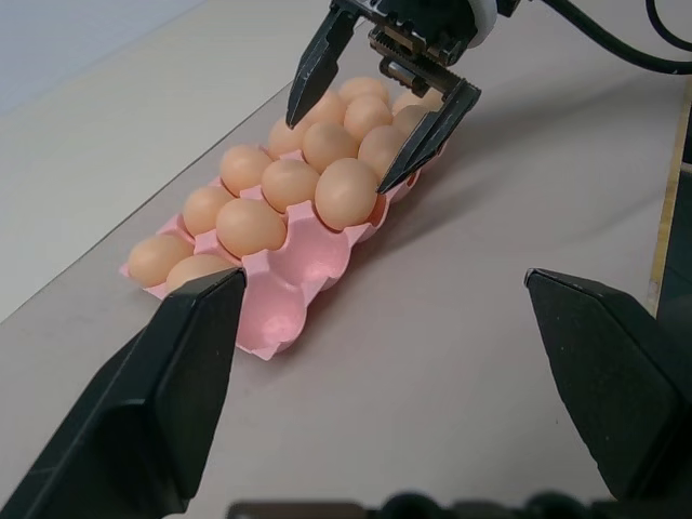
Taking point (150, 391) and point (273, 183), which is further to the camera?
point (273, 183)

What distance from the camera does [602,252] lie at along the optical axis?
24.7 centimetres

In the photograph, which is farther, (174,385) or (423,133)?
(423,133)

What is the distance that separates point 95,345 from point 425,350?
20.5 cm

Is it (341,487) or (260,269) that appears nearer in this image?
(341,487)

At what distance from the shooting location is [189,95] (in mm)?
510

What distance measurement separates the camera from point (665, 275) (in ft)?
0.793

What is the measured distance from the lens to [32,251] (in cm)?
35.1

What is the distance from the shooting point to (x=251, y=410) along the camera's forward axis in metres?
0.219

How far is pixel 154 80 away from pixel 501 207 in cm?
49.8

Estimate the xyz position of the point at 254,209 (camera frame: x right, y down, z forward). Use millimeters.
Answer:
(-56, -33, 267)

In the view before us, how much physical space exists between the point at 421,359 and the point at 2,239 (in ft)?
1.247

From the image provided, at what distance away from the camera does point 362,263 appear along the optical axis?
0.912 ft

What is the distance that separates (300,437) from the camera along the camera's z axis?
20.5cm

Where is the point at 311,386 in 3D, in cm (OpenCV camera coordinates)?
(-1.7, 6.6, 22.2)

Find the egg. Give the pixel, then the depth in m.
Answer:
[346, 191], 0.257 m

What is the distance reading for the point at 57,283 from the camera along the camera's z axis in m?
0.315

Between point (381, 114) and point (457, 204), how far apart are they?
3.78 inches
